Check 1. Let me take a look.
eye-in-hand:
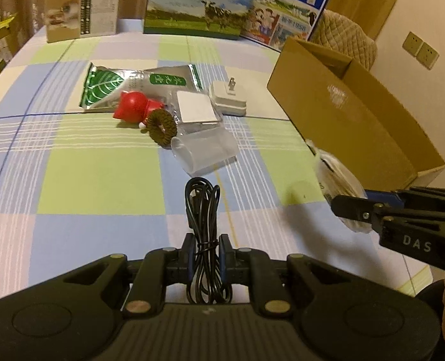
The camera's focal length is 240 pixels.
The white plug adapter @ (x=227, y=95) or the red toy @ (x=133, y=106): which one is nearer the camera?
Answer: red toy
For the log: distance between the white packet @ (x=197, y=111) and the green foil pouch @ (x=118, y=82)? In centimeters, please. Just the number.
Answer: 12.6
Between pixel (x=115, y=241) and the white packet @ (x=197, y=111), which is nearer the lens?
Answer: pixel (x=115, y=241)
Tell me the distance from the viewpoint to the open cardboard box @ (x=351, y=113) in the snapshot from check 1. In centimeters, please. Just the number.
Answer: 29.2
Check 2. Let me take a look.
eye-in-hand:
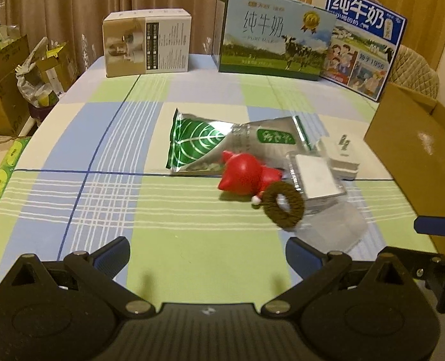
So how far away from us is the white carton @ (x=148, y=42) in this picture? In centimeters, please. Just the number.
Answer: 40.5
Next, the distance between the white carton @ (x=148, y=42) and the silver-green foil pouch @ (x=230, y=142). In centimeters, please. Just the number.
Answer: 31.0
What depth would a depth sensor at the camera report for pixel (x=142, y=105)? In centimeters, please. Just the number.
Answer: 37.0
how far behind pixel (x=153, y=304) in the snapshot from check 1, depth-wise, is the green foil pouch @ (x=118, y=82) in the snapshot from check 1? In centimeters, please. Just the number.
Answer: 24.6
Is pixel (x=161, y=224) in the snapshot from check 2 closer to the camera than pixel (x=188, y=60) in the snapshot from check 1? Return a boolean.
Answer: True
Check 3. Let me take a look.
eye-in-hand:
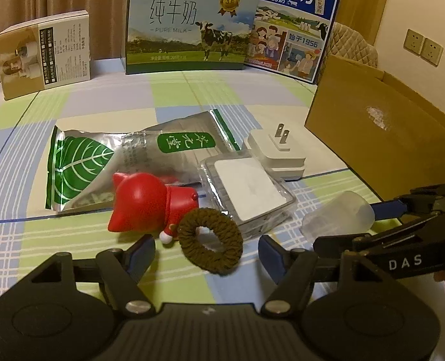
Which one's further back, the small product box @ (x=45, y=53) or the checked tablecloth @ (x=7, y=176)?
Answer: small product box
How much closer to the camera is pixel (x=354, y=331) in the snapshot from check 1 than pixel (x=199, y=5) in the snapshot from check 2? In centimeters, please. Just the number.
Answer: 105.6
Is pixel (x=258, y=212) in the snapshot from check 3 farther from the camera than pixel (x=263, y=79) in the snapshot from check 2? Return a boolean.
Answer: False
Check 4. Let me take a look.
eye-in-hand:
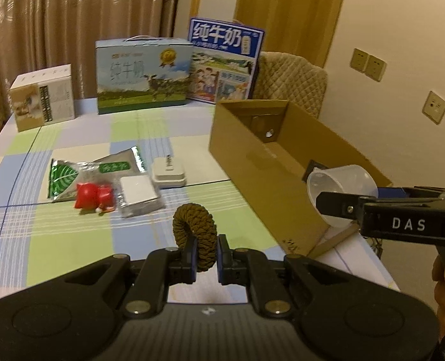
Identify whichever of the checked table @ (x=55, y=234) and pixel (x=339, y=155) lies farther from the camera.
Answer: pixel (x=339, y=155)
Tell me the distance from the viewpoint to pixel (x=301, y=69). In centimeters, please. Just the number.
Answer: 86.8
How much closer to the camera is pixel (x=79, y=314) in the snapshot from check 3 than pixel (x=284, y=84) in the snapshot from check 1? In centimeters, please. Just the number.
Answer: 37.2
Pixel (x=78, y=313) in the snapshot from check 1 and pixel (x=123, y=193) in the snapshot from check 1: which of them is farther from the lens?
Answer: pixel (x=123, y=193) in the snapshot from check 1
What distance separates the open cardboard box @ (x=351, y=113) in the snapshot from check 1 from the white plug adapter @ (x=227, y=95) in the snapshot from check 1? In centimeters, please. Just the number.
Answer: 19.5
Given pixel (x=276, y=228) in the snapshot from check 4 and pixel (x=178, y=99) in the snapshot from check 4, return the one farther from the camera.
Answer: pixel (x=178, y=99) in the snapshot from check 4
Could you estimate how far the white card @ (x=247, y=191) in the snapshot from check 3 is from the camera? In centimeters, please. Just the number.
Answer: 19.0
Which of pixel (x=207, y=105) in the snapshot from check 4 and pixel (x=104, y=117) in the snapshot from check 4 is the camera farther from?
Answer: pixel (x=207, y=105) in the snapshot from check 4
